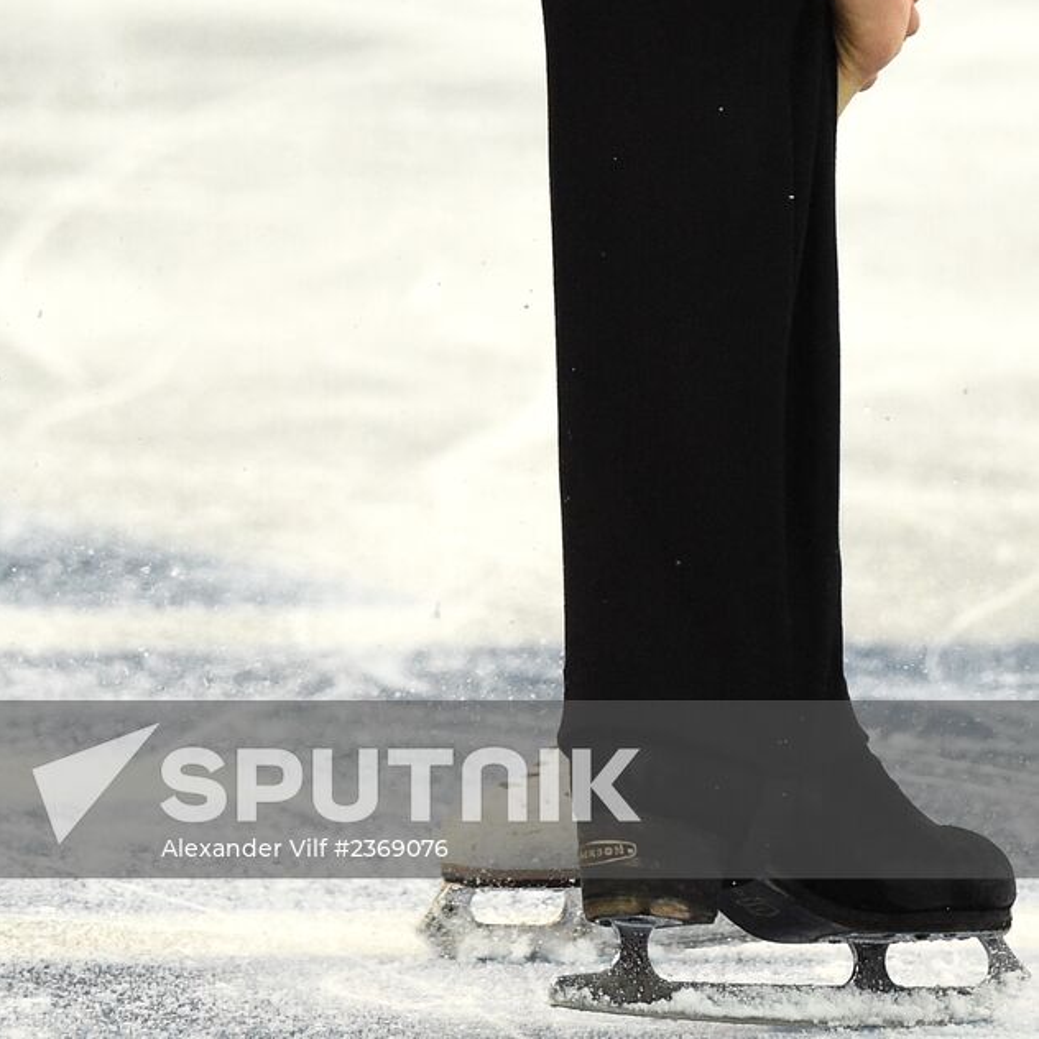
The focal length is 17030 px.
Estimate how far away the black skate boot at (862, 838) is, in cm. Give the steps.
Opposite edges: (786, 811), (1006, 976)
Actual size ≈ 17.0 cm
Size in the image = √((1006 - 786)² + (976 - 811)²) = 275 px
Distance from the camera = focal length · actual size / size in the image = 17030 · 17.0 / 275 = 1052.8 cm
